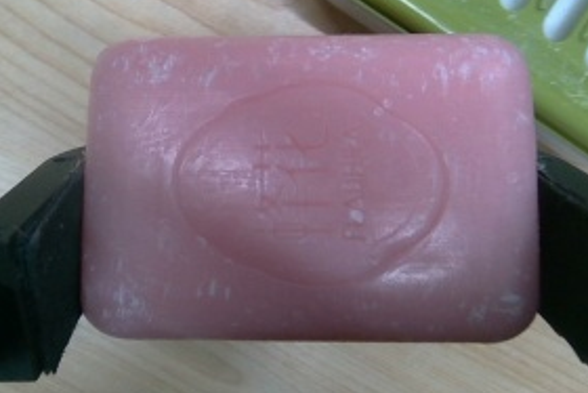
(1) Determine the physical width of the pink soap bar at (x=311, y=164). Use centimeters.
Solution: 4.7 centimeters
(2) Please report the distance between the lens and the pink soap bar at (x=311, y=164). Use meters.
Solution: 0.071 meters
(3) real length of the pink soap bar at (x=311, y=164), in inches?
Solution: 2.9 inches
